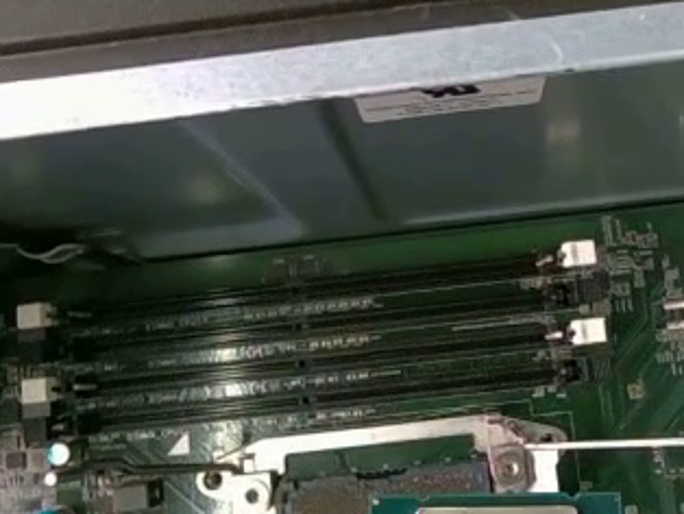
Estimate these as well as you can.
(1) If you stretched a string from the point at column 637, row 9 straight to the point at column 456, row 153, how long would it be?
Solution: 3.0 inches
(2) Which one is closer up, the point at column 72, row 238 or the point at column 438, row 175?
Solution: the point at column 438, row 175
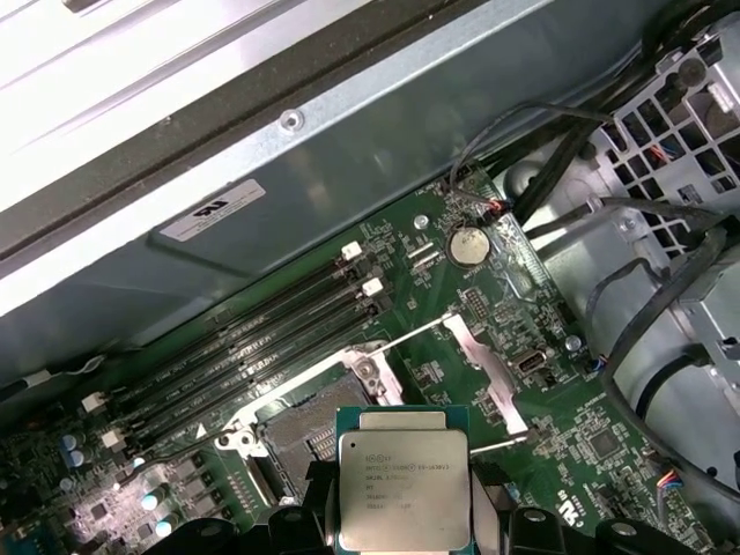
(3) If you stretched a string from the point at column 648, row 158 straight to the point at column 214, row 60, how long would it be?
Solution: 9.5 inches
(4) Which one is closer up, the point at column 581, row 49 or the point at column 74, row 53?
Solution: the point at column 581, row 49
